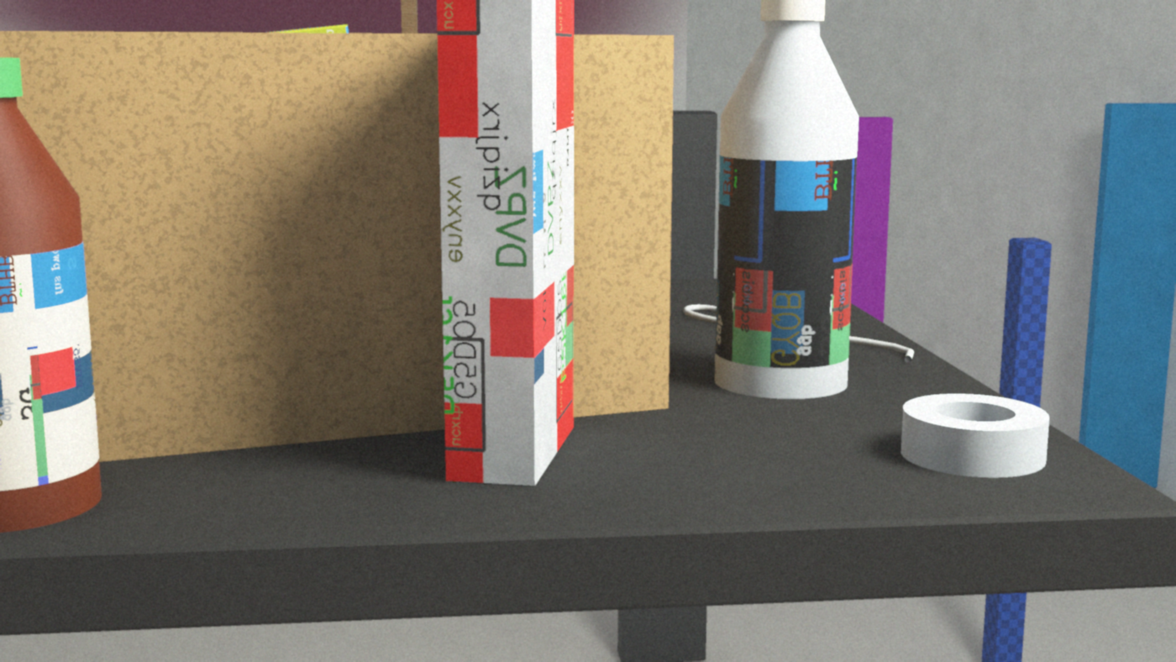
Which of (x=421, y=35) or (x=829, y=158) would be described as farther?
(x=829, y=158)

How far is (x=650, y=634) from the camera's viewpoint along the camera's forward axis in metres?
2.325

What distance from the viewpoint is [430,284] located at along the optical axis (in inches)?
22.90

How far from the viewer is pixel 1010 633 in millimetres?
2242

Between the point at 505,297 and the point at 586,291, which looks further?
the point at 586,291

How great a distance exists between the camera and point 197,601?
459 millimetres

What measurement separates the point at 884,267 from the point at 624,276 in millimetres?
2723

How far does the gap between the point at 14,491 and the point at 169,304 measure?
0.352 feet

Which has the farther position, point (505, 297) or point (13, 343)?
point (505, 297)

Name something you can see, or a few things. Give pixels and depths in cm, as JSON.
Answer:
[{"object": "bottle", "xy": [786, 215], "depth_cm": 63.2}]

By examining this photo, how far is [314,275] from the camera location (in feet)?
1.850

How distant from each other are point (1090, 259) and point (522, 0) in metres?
3.230

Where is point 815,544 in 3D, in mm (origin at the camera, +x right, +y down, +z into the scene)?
(80, 76, 479)

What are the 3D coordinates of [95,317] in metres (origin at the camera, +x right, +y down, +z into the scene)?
(-0.195, -0.005, 0.537)

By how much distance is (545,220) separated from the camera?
0.519 metres

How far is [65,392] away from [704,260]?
177.3 cm

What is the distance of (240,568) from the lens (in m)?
0.458

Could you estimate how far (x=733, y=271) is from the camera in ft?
2.138
